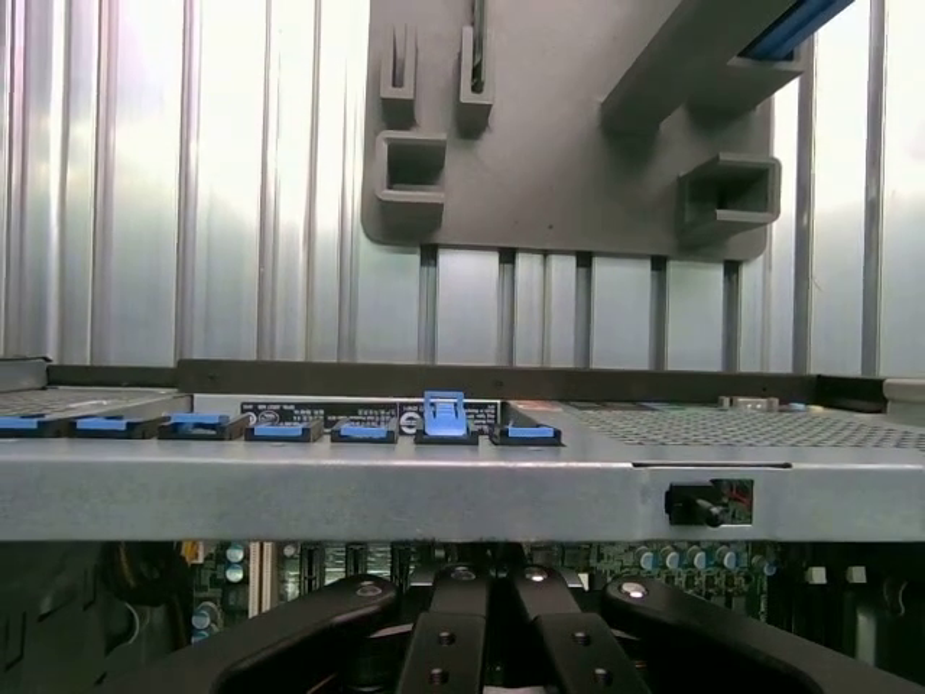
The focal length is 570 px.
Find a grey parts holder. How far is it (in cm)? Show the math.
Position in the image: (535, 177)
Edges: (366, 130), (769, 130)
Span in pixels = 769 - 366 = 403 px
Real span: about 20.9 cm
Distance = focal length * real span / span in pixels = 570 * 20.9 / 403 = 29.6 cm
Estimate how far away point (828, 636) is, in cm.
27.8
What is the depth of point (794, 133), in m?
0.30
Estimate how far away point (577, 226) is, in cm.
28.7
